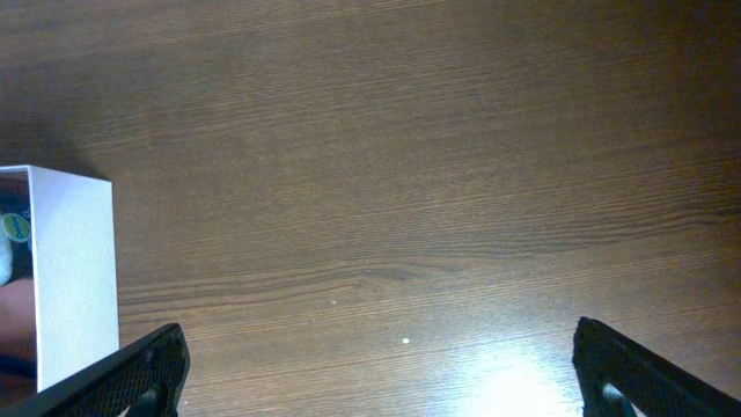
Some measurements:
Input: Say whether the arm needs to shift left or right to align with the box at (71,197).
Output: left
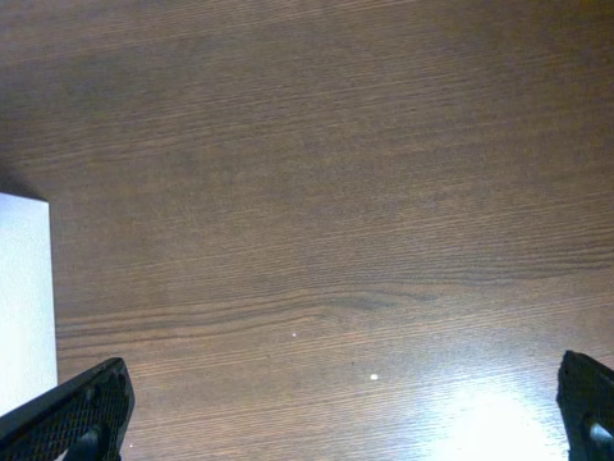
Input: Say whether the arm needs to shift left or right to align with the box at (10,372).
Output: left
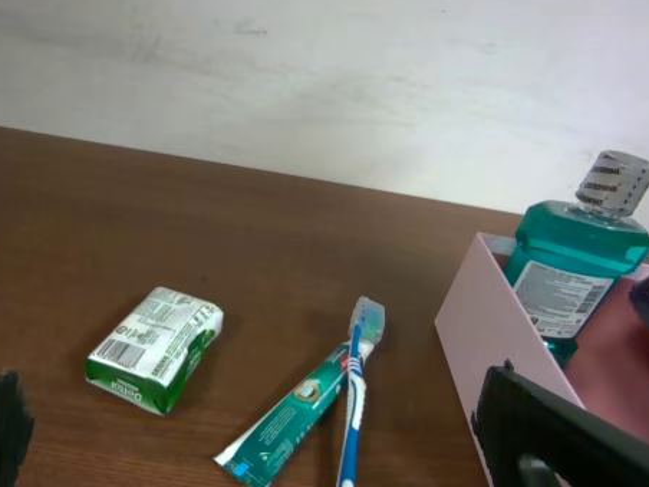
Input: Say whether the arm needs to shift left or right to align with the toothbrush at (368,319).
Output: right
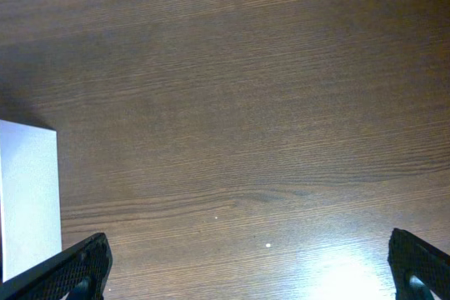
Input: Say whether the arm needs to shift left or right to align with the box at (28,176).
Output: left
